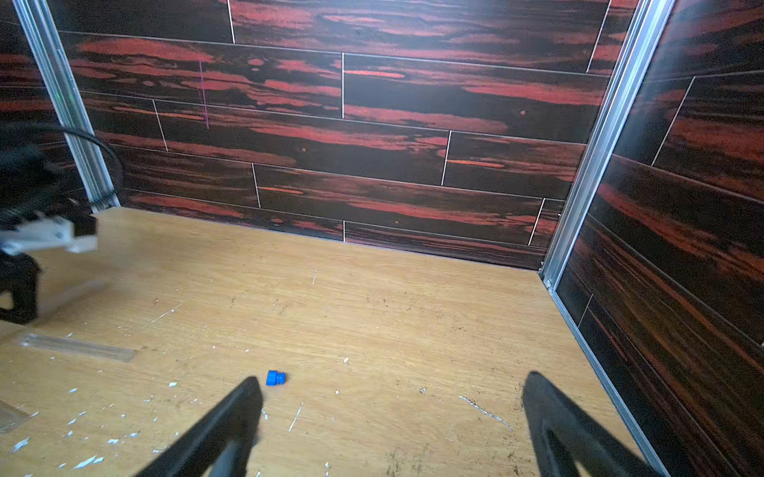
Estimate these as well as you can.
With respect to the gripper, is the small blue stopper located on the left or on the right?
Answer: left
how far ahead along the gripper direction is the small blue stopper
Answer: around 16.0 centimetres
